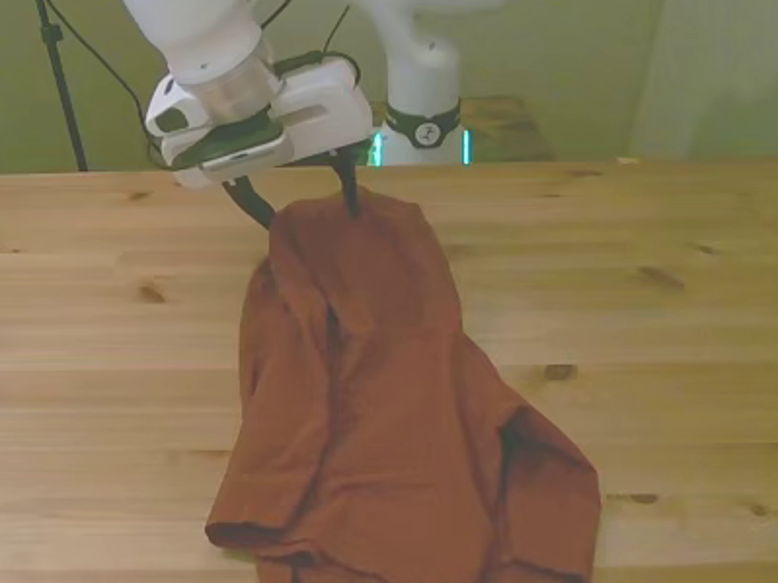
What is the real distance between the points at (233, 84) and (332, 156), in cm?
13.4
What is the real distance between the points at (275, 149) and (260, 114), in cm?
4.8
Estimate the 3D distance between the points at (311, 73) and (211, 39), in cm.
9.8
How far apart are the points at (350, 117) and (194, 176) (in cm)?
17.0
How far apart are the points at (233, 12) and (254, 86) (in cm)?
6.4
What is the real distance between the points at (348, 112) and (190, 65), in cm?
14.5
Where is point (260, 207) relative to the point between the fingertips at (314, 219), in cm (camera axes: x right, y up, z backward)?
-5.6, 1.2, 2.2
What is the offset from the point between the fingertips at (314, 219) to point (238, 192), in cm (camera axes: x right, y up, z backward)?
-7.7, 2.7, 3.6
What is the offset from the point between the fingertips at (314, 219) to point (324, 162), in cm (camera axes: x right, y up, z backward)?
0.9, 5.4, 7.2
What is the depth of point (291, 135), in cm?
71.0
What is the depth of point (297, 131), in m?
0.706
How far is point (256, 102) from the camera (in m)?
0.664
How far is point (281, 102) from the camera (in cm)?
68.3
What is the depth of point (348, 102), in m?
0.679
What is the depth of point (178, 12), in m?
0.597
